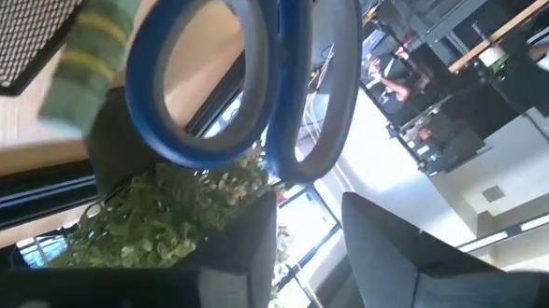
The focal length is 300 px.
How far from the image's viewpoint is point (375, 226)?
77 millimetres

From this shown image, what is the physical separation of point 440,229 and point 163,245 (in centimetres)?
396.7

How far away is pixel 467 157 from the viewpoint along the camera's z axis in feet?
8.503

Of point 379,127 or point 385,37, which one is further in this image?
point 379,127

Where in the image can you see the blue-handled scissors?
(248, 75)

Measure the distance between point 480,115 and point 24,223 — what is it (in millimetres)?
3083

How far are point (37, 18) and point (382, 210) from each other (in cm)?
16.1

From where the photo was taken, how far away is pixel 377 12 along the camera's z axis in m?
2.720

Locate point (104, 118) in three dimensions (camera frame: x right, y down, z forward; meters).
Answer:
(-0.135, -0.028, 0.240)

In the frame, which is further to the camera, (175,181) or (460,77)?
(460,77)

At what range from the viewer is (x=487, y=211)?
11.240ft

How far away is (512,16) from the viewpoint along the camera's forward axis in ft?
7.289

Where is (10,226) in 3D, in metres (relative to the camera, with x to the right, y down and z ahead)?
(-0.262, 0.072, 0.299)

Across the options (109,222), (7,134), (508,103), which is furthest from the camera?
(508,103)

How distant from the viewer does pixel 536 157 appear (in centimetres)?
283.9

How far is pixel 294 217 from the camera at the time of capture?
4210 mm

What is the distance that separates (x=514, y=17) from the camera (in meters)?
2.204

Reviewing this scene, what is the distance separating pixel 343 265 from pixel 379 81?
2234 millimetres
